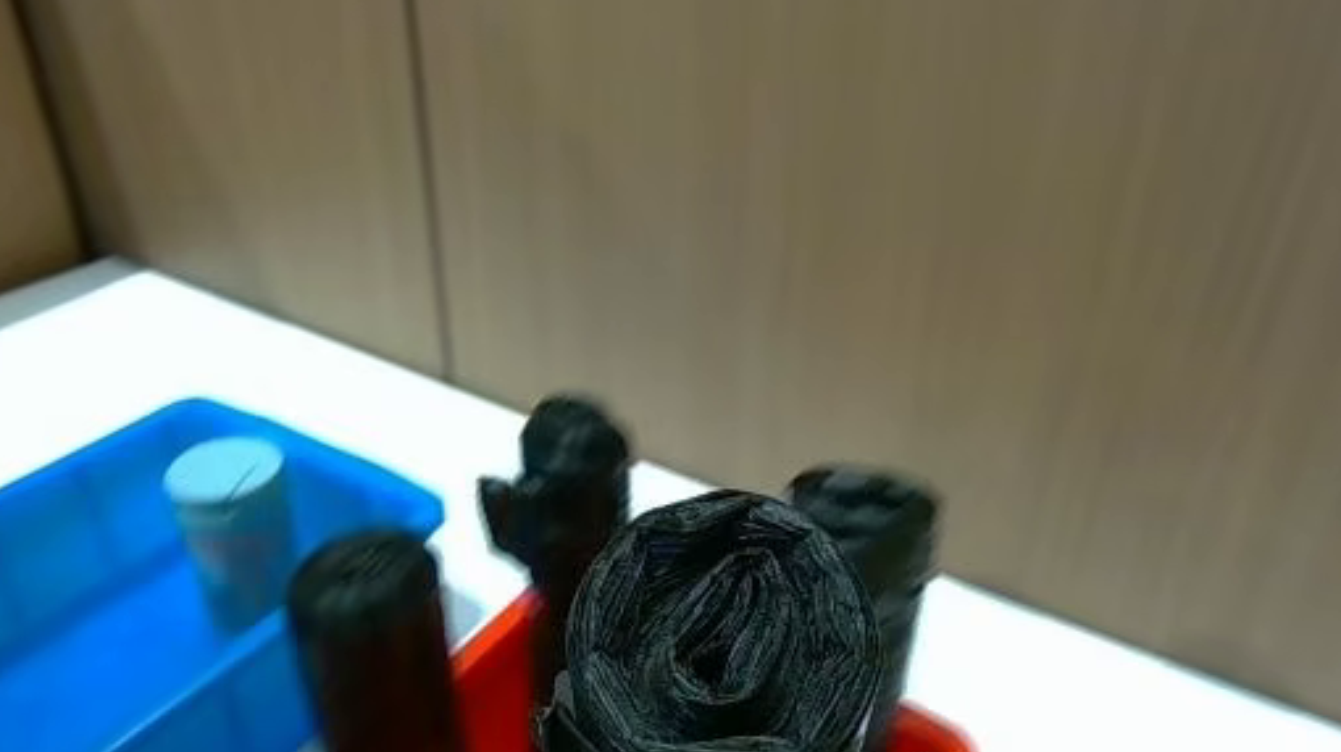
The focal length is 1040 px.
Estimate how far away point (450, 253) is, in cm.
62.0
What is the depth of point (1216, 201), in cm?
38.0
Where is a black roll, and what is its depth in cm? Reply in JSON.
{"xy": [703, 729], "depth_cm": 14.5}
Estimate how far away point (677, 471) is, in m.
0.593
